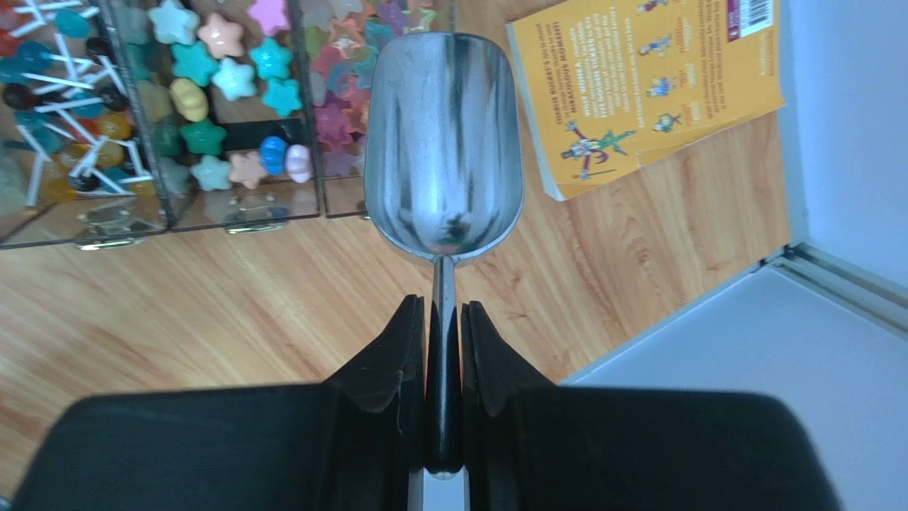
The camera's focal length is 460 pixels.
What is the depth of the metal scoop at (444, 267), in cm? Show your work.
Real span ≈ 10.5 cm
Edge pixels: (444, 33), (444, 475)
Apparent span = 475 − 33 = 442 px
Distance from the camera = focal length × real span / apparent span = 460 × 10.5 / 442 = 10.9 cm
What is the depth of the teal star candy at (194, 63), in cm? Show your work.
Real span ≈ 2.2 cm
Edge pixels: (174, 65), (216, 62)
Apparent span = √((216 − 174)² + (65 − 62)²) = 42 px
Distance from the camera = focal length × real span / apparent span = 460 × 2.2 / 42 = 24.1 cm
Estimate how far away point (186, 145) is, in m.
0.276
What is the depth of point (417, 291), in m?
0.377
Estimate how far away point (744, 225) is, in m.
0.438
